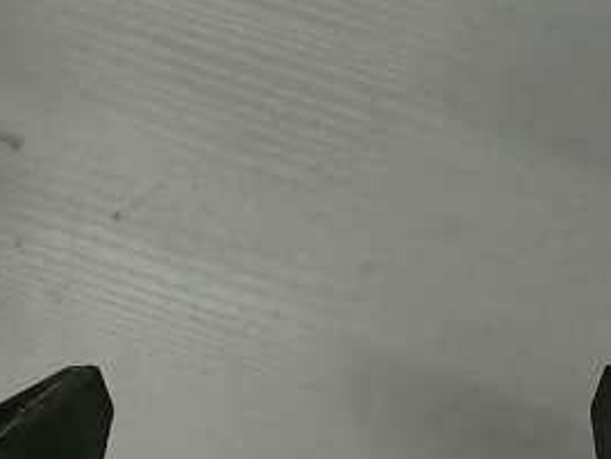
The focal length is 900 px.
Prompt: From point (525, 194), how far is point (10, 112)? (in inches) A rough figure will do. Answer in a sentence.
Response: My estimate is 6 inches.

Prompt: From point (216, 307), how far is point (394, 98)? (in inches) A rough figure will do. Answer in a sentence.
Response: My estimate is 3 inches.

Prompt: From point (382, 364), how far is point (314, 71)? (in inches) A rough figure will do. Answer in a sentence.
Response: My estimate is 3 inches.

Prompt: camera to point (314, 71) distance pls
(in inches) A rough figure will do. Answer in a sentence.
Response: I'd say 9 inches.

